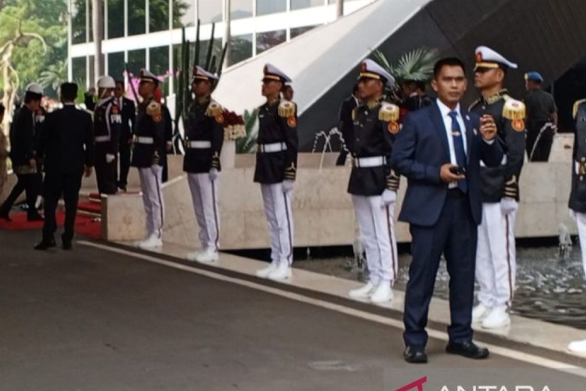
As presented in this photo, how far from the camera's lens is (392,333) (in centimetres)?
840

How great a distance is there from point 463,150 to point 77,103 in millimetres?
24930

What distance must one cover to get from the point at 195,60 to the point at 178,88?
24.7 inches

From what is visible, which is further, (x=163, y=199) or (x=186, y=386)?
(x=163, y=199)

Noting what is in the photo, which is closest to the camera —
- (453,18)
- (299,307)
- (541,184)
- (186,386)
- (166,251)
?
(186,386)

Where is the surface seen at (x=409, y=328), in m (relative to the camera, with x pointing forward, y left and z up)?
(7.38, -0.74, -0.85)

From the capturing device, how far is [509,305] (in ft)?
28.8

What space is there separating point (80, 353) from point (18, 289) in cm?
308

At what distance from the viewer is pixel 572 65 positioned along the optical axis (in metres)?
21.8

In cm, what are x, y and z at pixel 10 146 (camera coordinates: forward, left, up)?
(1761, 430, 74)

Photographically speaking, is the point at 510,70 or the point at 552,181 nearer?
the point at 552,181

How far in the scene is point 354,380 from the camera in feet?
22.3

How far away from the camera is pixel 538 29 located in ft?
68.1

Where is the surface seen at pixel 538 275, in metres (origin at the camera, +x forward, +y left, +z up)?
(13.44, -2.83, -0.93)

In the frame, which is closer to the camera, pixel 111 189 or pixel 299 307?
pixel 299 307

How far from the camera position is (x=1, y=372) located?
6.99 m

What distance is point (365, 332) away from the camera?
8.42 meters

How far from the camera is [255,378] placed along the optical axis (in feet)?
22.5

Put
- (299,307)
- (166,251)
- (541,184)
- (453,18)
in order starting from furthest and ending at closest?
1. (453,18)
2. (541,184)
3. (166,251)
4. (299,307)

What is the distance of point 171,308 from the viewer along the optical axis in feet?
30.9

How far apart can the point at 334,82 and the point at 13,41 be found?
3861cm

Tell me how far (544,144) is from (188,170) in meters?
7.68

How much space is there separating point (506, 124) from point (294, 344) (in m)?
2.18
